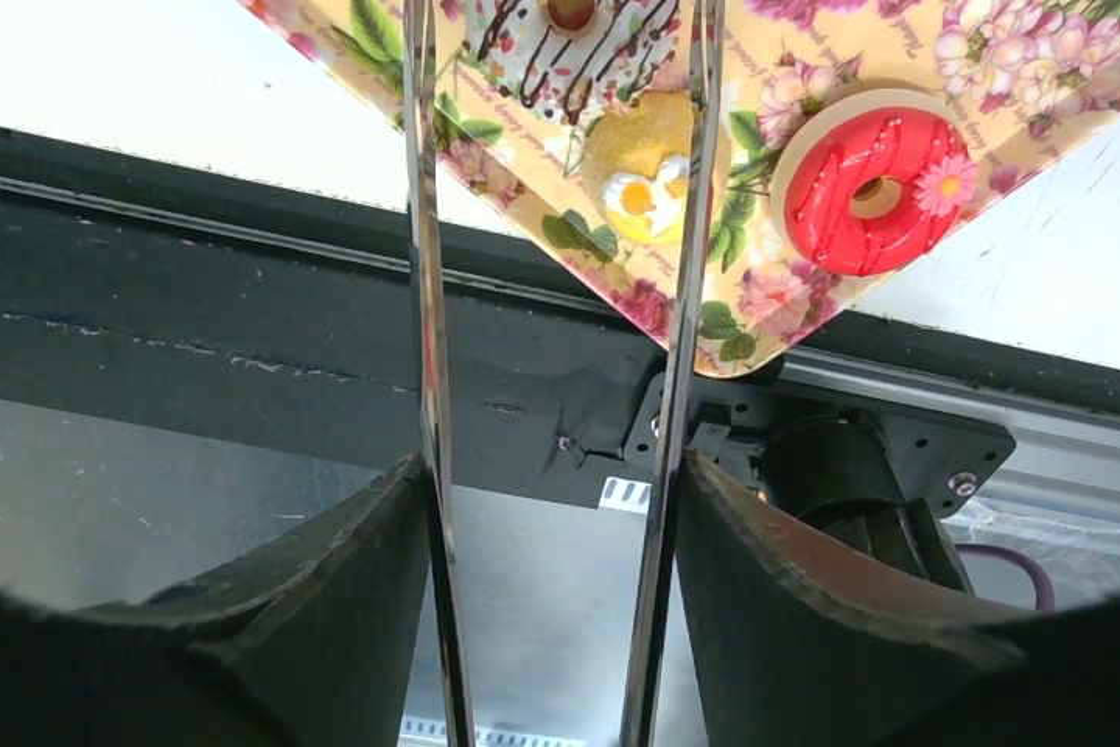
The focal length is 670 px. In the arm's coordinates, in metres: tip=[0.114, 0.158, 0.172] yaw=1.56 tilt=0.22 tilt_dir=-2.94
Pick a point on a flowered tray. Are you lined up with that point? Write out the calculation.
Flowered tray: at (1035, 66)
Spot straight below the gripper: (572, 187)
Offset right in the image: about 0.162 m
Offset up in the image: about 0.049 m
Image right, in the arm's axes = (cos(yaw), sin(yaw)) = (cos(1.56), sin(1.56)) = (0.011, 1.000)
Image up, in the arm's axes = (-sin(yaw), cos(yaw)) = (-1.000, 0.011)
Move = offset right * image right + offset up * image up = 0.162 * (0.011, 1.000) + 0.049 * (-1.000, 0.011) = (-0.047, 0.163) m
Goal = tip + move = (0.114, 0.158) + (-0.047, 0.163) = (0.067, 0.321) m
Distance to move = sqrt((-0.047)^2 + 0.163^2) = 0.170 m
Lined up (within 0.02 m)? 0.170 >= 0.02, so no
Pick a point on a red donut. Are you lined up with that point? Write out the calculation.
Red donut: at (898, 140)
Spot straight below the gripper: (572, 187)
Offset right in the image: about 0.110 m
Offset up in the image: about 0.031 m
Image right, in the arm's axes = (cos(yaw), sin(yaw)) = (cos(1.56), sin(1.56)) = (0.011, 1.000)
Image up, in the arm's axes = (-sin(yaw), cos(yaw)) = (-1.000, 0.011)
Move = offset right * image right + offset up * image up = 0.110 * (0.011, 1.000) + 0.031 * (-1.000, 0.011) = (-0.030, 0.110) m
Goal = tip + move = (0.114, 0.158) + (-0.030, 0.110) = (0.084, 0.268) m
Distance to move = sqrt((-0.030)^2 + 0.110^2) = 0.114 m
Lined up (within 0.02 m)? 0.114 >= 0.02, so no
